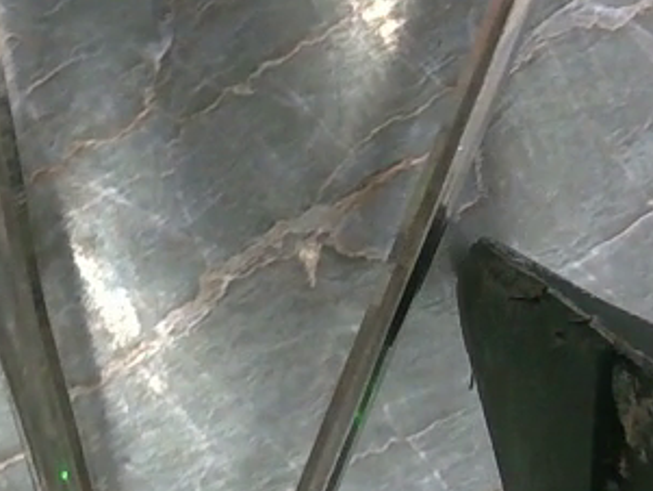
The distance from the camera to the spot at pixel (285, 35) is 0.139 metres.
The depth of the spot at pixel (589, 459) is 0.106 metres.
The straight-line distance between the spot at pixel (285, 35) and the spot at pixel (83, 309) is 0.063 metres.
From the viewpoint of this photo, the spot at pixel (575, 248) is 0.159 metres away.
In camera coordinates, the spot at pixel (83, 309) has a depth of 0.156 metres.
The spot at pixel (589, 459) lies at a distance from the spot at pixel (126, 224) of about 0.084 metres.
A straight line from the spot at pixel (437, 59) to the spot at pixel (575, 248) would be 0.044 metres long.
